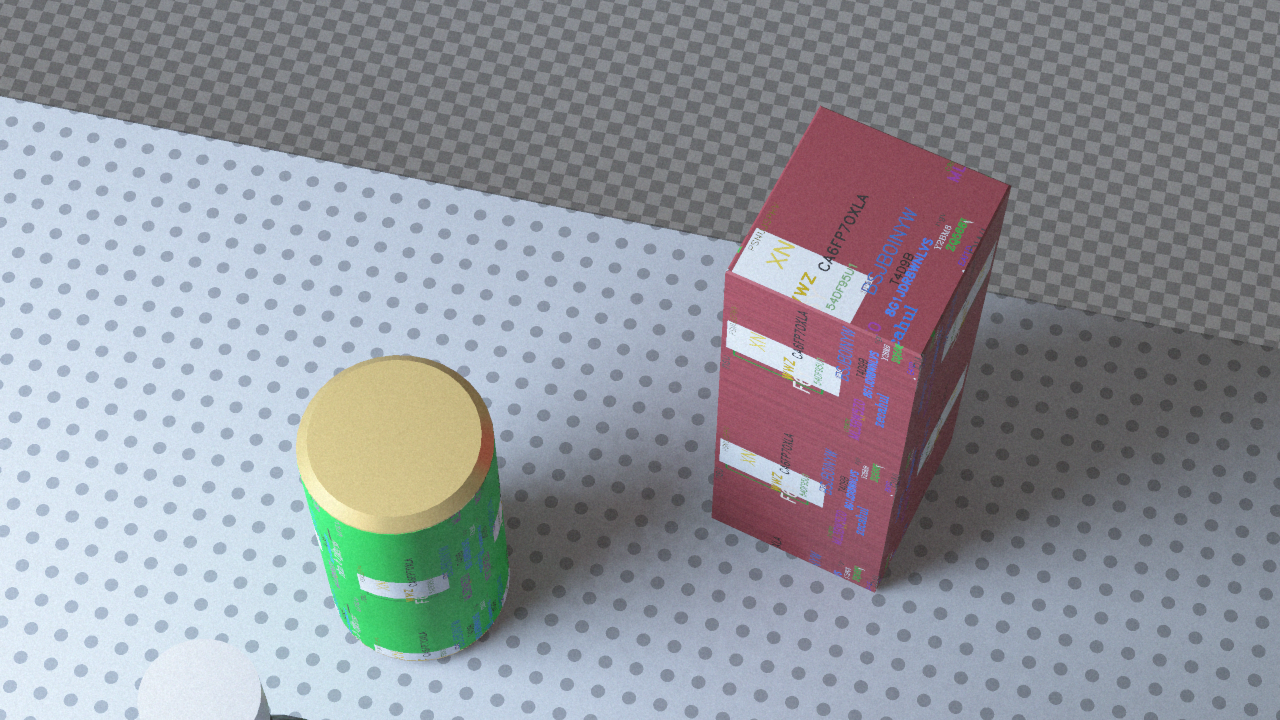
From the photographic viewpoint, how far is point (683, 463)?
100.0cm

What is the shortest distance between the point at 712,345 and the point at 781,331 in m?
0.186

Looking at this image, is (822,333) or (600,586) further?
(600,586)

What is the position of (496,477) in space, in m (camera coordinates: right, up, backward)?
(-0.049, -0.040, -0.888)

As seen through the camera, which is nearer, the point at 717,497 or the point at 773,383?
the point at 773,383

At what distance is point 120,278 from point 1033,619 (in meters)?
0.380

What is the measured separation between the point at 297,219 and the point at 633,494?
181mm

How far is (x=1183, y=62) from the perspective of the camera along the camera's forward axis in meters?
1.971

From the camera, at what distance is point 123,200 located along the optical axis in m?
1.055

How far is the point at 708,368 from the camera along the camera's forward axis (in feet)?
3.345

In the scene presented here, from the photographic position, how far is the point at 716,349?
1023 mm

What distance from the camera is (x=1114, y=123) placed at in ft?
6.384

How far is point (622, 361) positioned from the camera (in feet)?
3.350

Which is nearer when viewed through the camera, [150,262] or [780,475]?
[780,475]

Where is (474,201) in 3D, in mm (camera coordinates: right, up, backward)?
(-67, 64, -1055)

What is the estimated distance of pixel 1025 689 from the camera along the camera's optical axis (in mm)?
957

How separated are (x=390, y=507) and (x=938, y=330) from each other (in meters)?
0.188
